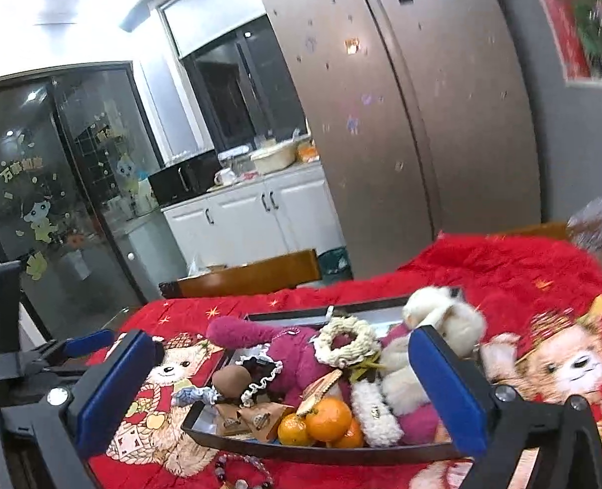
[request] Can you see the blanket? Return a boolean.
[reply] true
[request] depth of point (x=294, y=106) relative to point (x=350, y=397), how much more
A rough figure will do.
[reply] 1693 millimetres
[request] Is point (x=213, y=125) nearer than 1000 millimetres to the camera or not? Return a boolean.
[reply] false
